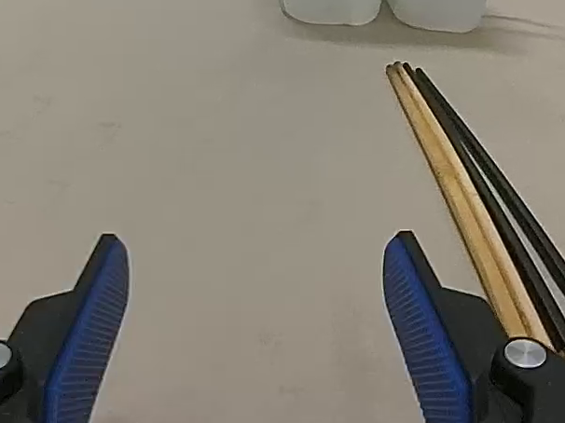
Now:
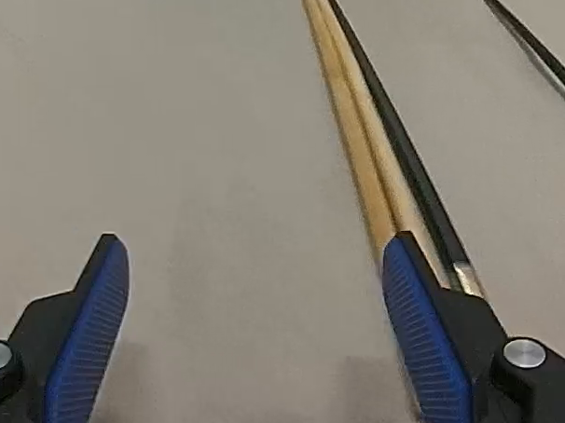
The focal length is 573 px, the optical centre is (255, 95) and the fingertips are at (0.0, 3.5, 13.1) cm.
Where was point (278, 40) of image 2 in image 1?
[372, 135]
